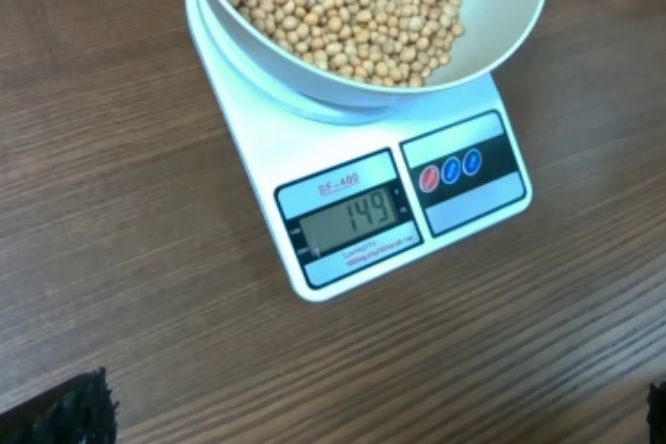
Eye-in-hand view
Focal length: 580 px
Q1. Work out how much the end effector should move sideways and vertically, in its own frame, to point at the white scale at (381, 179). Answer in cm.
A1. Left by 0.7 centimetres / down by 5.1 centimetres.

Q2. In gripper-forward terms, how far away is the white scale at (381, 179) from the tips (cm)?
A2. 21.2 centimetres.

